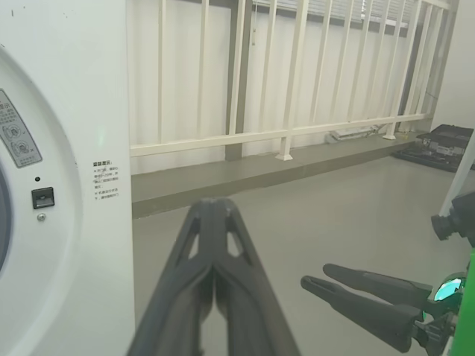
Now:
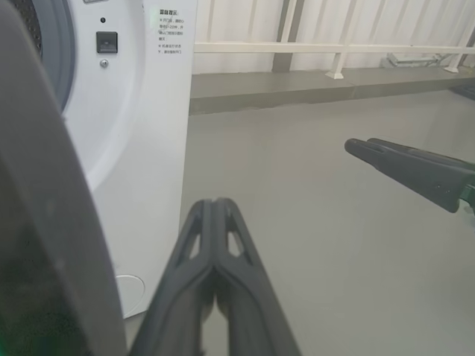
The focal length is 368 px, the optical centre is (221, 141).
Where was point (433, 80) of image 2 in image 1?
[374, 149]
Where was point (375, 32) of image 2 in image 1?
[314, 114]
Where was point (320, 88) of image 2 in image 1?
[272, 171]
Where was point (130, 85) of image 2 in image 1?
[70, 232]
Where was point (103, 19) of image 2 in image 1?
[37, 178]
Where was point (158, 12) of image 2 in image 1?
[91, 165]
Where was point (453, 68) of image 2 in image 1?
[391, 136]
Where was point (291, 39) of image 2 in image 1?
[238, 130]
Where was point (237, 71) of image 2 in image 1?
[191, 165]
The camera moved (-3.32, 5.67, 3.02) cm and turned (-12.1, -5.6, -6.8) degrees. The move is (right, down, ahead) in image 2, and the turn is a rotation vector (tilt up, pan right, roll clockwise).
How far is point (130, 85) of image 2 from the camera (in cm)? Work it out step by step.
Same point in image 1: (70, 232)
Lens distortion: small
Corrected for the turn = (70, 232) rotated by (12.1, 5.6, 6.8) degrees = (109, 136)
Parallax in y = 136 - 85 = 51 px
Pixels from centre = 136 - 141 = -5 px
Depth = (focal length · move down - pixels from centre · move ahead) / parallax = (368 · 5.67 - (-5) · 3.02) / 51 = (2086.56 - (-15.1)) / 51 = 2101.66 / 51 = 41.2 cm
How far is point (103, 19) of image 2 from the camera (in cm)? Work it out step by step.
Same point in image 1: (37, 178)
Lens distortion: small
Corrected for the turn = (37, 178) rotated by (12.1, 5.6, 6.8) degrees = (81, 81)
Parallax in y = 81 - 19 = 62 px
Pixels from centre = 81 - 141 = -60 px
Depth = (focal length · move down - pixels from centre · move ahead) / parallax = (368 · 5.67 - (-60) · 3.02) / 62 = (2086.56 - (-181.2)) / 62 = 2267.76 / 62 = 36.6 cm
